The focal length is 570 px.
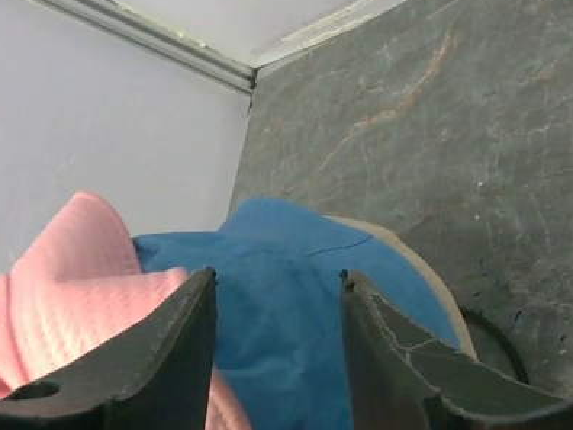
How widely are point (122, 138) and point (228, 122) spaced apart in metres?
0.159

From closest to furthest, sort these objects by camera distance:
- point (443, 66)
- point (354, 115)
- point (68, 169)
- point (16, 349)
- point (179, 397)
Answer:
point (179, 397) < point (16, 349) < point (443, 66) < point (354, 115) < point (68, 169)

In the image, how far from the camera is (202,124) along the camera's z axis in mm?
801

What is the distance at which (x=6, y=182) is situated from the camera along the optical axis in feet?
2.165

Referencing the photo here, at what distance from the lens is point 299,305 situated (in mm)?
237

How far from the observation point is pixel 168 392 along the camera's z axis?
0.085 metres

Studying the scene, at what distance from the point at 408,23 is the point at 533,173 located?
0.218 m

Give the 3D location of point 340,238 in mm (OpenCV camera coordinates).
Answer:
(27, 12, 284)

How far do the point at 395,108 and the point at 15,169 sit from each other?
45.0cm

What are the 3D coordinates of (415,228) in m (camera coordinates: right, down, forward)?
(0.099, 0.011, 0.434)

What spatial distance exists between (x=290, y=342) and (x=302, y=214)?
0.106 meters

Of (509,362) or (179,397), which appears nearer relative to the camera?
(179,397)

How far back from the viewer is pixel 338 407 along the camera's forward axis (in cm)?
21.7

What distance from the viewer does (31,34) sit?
683mm

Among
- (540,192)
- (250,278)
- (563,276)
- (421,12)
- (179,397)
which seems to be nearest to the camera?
(179,397)

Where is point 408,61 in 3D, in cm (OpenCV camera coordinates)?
(10.7, -13.4, 49.9)

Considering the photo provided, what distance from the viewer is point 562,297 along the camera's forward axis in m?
0.320

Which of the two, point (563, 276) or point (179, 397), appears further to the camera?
point (563, 276)

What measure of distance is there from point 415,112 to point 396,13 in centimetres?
12.1

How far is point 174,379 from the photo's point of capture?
0.292 ft

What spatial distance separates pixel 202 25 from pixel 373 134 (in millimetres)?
332

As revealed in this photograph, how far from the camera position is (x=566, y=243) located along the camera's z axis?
0.327 meters

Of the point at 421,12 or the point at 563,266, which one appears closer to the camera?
the point at 563,266
